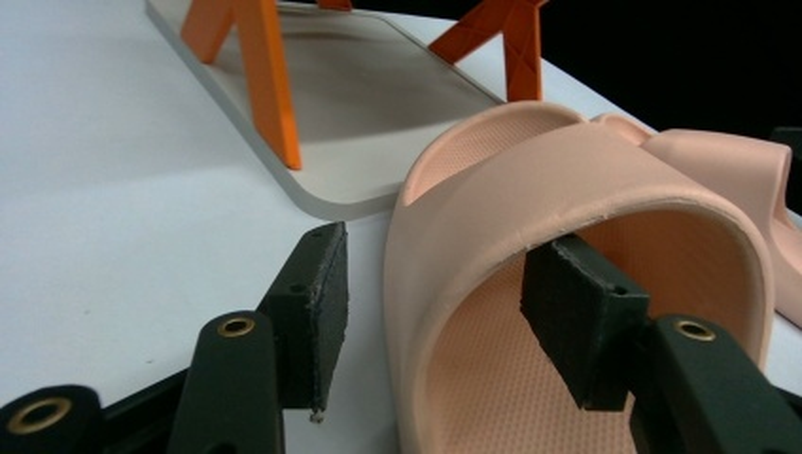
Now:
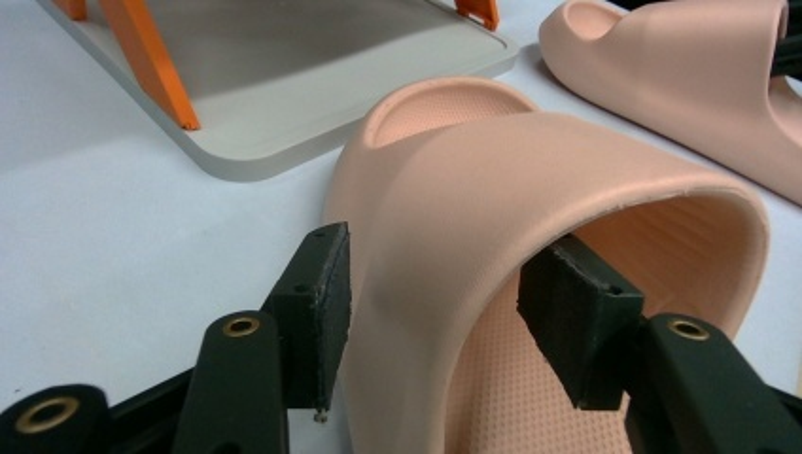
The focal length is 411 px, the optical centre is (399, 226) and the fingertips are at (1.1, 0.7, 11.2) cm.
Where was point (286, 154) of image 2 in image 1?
[367, 203]
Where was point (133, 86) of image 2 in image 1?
[247, 126]
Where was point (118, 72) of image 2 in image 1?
[235, 114]
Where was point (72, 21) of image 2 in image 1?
[201, 64]
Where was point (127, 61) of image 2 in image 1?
[250, 105]
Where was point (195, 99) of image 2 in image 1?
[300, 145]
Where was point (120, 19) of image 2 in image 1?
[258, 70]
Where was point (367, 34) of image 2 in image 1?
[435, 112]
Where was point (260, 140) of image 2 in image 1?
[347, 188]
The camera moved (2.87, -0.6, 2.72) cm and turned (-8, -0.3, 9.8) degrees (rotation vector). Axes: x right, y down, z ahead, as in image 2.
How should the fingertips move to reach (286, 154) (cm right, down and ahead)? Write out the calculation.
Same point in image 1: (367, 203)
Lens distortion: small
With the camera's turn undone = (367, 203) rotated by (8, 0.3, -9.8) degrees = (360, 151)
Parallax in x = 360 - 286 = 74 px
Pixels from centre = 360 - 399 = -39 px
Depth = (focal length * move right - pixels from centre * move ahead) / parallax = (411 * 2.87 - (-39) * 2.72) / 74 = (1179.57 - (-106.08)) / 74 = 1285.65 / 74 = 17.4 cm
Right of the camera = (x - centre x) * depth / focal length = (286 - 399) * 17.4 / 411 = -4.8 cm
Down from the camera = (y - centre y) * depth / focal length = (154 - 226) * 17.4 / 411 = -3.0 cm
From the fingertips = (right, down, depth) - fingertips = (-4.8, -3.0, 17.4) - (1.1, 0.7, 11.2) = (-5.9, -3.7, 6.2) cm
Between the fingers? no
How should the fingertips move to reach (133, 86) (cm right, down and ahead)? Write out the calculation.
Same point in image 1: (247, 126)
Lens distortion: small
With the camera's turn undone = (247, 126) rotated by (8, 0.3, -9.8) degrees = (223, 92)
Parallax in x = 223 - 133 = 90 px
Pixels from centre = 223 - 399 = -176 px
Depth = (focal length * move right - pixels from centre * move ahead) / parallax = (411 * 2.87 - (-176) * 2.72) / 90 = (1179.57 - (-478.72)) / 90 = 1658.29 / 90 = 18.4 cm
Right of the camera = (x - centre x) * depth / focal length = (133 - 399) * 18.4 / 411 = -11.9 cm
Down from the camera = (y - centre y) * depth / focal length = (86 - 226) * 18.4 / 411 = -6.3 cm
From the fingertips = (right, down, depth) - fingertips = (-11.9, -6.3, 18.4) - (1.1, 0.7, 11.2) = (-13.0, -7.0, 7.2) cm
Between the fingers? no
